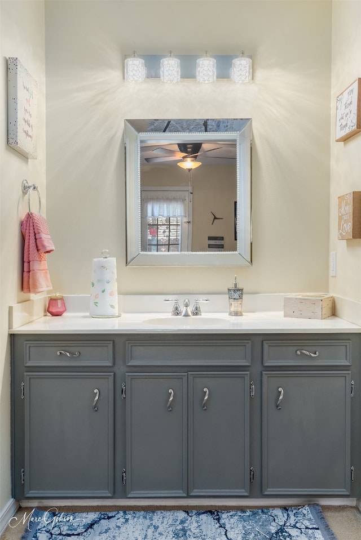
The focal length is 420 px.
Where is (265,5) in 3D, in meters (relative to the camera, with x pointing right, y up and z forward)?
(0.50, 1.54, 2.45)

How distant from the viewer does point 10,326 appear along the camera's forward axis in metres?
1.96

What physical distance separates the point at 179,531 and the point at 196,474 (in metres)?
0.24

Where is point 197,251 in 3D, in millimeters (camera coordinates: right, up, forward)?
(101, 106, 2479)

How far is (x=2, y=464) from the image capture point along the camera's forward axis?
1.89 metres

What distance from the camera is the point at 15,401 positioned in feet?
6.47

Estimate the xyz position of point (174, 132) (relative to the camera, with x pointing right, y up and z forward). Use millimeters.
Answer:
(-38, 808, 2457)

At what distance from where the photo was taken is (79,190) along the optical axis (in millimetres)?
2484

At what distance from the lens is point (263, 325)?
203cm

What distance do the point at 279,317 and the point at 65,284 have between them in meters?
1.25

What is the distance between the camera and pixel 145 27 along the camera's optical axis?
245 cm

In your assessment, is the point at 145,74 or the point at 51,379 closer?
the point at 51,379

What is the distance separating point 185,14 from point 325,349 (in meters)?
2.03

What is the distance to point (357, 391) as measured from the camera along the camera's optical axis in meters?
1.99

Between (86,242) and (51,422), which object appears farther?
(86,242)

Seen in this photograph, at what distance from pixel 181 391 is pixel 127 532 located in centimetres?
63

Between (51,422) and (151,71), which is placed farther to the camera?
(151,71)

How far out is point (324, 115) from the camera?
8.10ft

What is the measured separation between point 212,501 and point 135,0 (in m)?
2.74

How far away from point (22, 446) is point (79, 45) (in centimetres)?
220

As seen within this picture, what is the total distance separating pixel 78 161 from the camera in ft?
8.12
